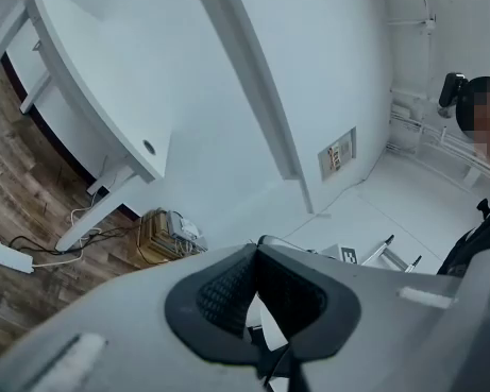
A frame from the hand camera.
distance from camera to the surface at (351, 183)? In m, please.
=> 1.701 meters
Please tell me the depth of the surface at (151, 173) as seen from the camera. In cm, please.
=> 48.1 centimeters
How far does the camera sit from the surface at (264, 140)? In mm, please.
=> 1172 millimeters
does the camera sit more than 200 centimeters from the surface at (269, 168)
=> nope
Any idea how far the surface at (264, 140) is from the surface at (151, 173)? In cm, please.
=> 90.7 centimeters
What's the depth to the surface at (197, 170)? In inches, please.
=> 45.2 inches
